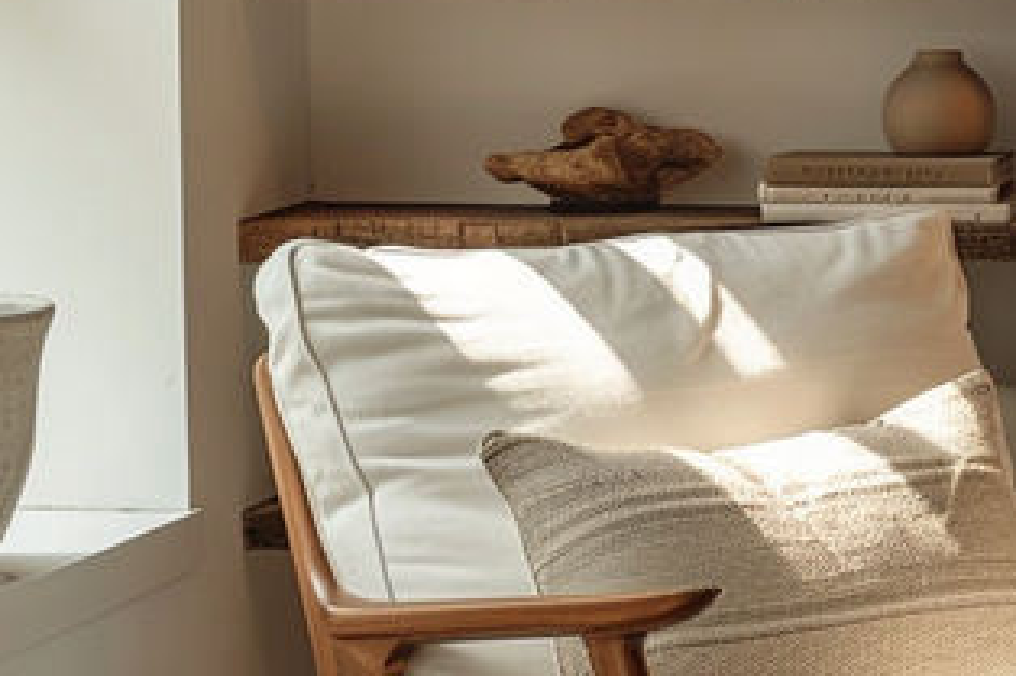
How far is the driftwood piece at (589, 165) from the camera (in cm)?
405.9
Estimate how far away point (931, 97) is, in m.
3.973
